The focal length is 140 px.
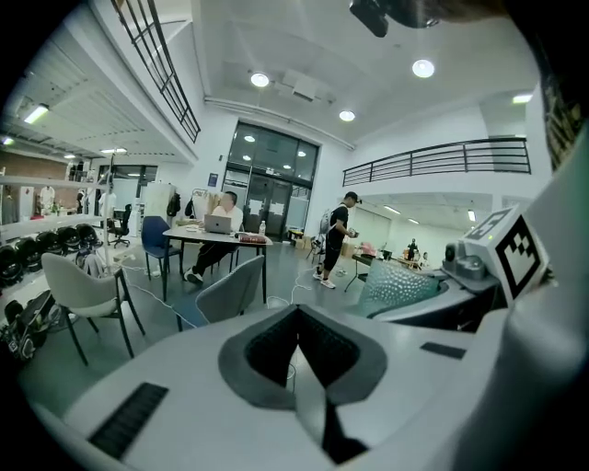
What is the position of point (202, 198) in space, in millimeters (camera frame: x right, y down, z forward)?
(-2934, -1211, 3850)

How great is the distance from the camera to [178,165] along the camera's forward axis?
3577 millimetres

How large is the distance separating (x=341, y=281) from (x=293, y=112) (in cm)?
585.5

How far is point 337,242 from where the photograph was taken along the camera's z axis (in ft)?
7.504

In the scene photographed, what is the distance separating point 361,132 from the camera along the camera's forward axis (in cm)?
446.7

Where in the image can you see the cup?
(396,288)

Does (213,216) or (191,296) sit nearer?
(191,296)

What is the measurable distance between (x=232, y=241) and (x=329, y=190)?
534.3cm

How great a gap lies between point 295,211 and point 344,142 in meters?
3.755

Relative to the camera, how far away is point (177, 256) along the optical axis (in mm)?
2176

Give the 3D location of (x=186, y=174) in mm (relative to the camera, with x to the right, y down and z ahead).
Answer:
(-3636, -2088, 3747)

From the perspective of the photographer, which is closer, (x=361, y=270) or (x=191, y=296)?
(x=191, y=296)

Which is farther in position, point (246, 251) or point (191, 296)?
point (246, 251)

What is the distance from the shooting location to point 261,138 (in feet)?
15.524

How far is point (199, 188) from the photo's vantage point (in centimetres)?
398.6

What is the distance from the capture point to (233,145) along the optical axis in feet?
14.501

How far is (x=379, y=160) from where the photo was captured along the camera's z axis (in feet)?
13.281

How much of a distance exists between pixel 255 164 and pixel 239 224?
3.948 m
